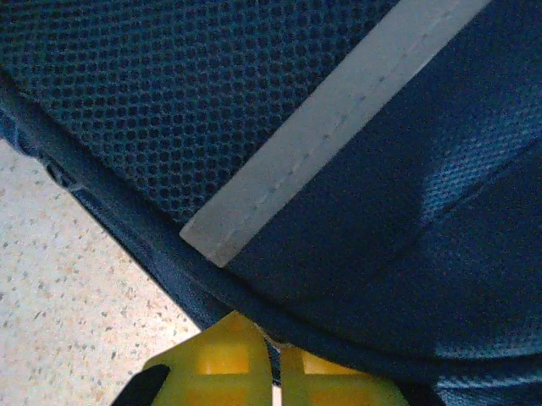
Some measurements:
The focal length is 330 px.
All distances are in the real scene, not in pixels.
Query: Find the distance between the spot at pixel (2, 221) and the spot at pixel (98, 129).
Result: Estimated: 16.2 cm.
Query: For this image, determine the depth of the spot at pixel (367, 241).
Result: Depth: 7.6 cm.
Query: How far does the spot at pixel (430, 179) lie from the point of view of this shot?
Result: 7.3 cm from the camera.
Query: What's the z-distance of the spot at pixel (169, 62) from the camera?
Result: 6.4 cm, roughly.
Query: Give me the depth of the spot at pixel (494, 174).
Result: About 7.5 cm from the camera.
